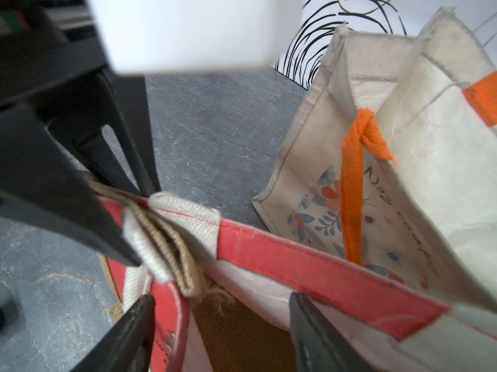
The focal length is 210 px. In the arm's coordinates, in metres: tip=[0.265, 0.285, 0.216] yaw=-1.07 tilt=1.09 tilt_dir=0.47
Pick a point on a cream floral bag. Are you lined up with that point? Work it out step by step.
Cream floral bag: pixel (430, 193)
Spot straight below the gripper: (212, 331)
Error right in the picture ≈ 0.209 m
Error up in the picture ≈ 0.102 m
Picture right, in the arm's axes = (cos(yaw), sin(yaw)) = (cos(-1.07), sin(-1.07)) = (0.480, -0.877)
Picture up, in the arm's axes = (-sin(yaw), cos(yaw)) = (0.877, 0.480)
Move = error right × picture right + error up × picture up = 0.209 × (0.480, -0.877) + 0.102 × (0.877, 0.480) = (0.190, -0.134) m
Target = tip + move = (0.265, 0.285) + (0.190, -0.134) = (0.455, 0.151) m
Length of the move = √(0.190² + (-0.134)²) = 0.232 m
Lined up (within 0.02 m)? 0.232 ≥ 0.02, so no
